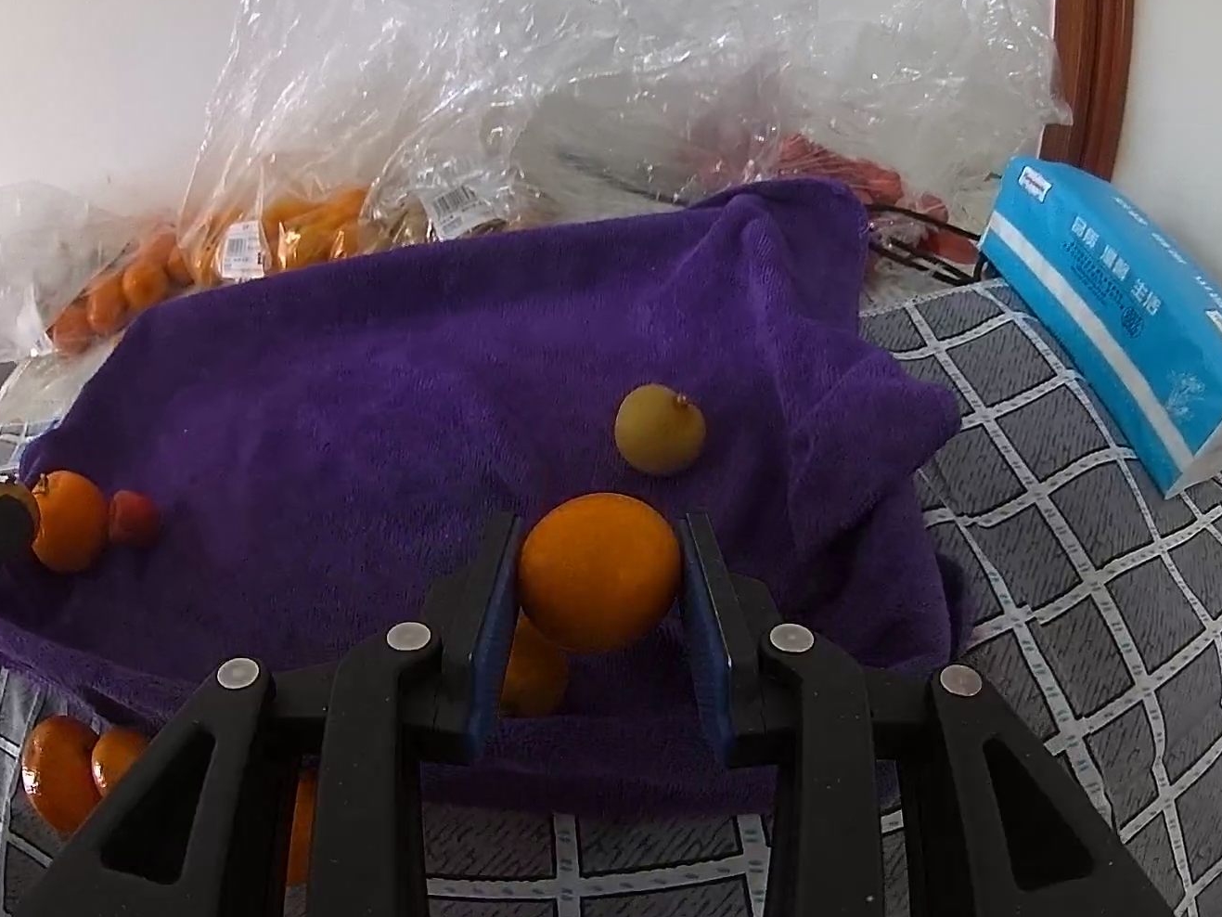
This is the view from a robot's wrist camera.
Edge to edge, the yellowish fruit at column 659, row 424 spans 27 millimeters.
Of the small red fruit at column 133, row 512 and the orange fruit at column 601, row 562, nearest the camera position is the orange fruit.
